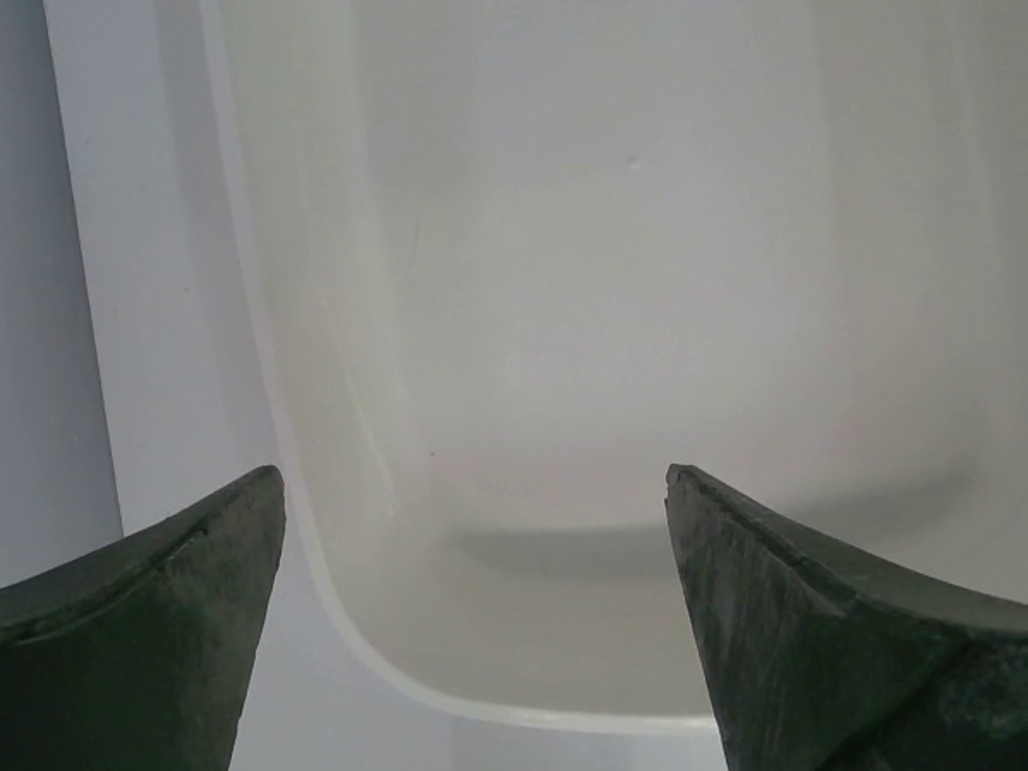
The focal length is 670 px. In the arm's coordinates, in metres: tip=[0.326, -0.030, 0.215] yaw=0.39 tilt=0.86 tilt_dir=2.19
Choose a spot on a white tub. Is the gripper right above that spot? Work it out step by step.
White tub: at (568, 242)
Spot straight below the gripper: (581, 418)
Gap right in the picture ≈ -0.006 m
Gap up in the picture ≈ 0.089 m
Picture right, in the arm's axes = (cos(yaw), sin(yaw)) = (cos(0.39), sin(0.39)) = (0.925, 0.380)
Picture up, in the arm's axes = (-sin(yaw), cos(yaw)) = (-0.380, 0.925)
Move = gap right · picture right + gap up · picture up = -0.006 · (0.925, 0.380) + 0.089 · (-0.380, 0.925) = (-0.039, 0.080) m
Target = tip + move = (0.326, -0.030) + (-0.039, 0.080) = (0.287, 0.050) m
Distance to move = √((-0.039)² + 0.080²) = 0.089 m
Lined up (within 0.02 m)? 0.089 ≥ 0.02, so no
